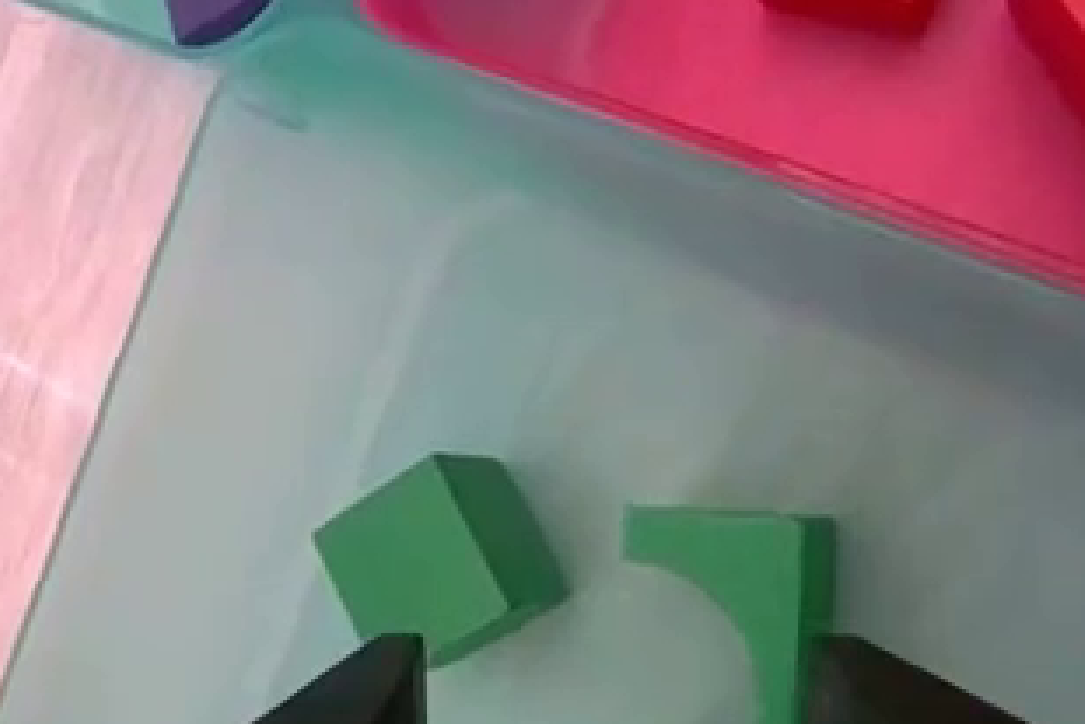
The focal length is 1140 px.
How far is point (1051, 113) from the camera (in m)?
0.182
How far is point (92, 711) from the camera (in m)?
0.269
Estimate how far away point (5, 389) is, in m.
0.282
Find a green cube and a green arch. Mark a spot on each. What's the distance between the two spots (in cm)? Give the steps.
Green cube: at (439, 554), depth: about 20.1 cm
Green arch: at (778, 711), depth: about 17.9 cm
Offset across the image: about 5.9 cm
Depth offset = 20.1 - 17.9 = 2.2 cm
Total distance = sqrt(offset across the image^2 + depth offset^2) = sqrt(5.9^2 + 2.2^2) = 6.3 cm
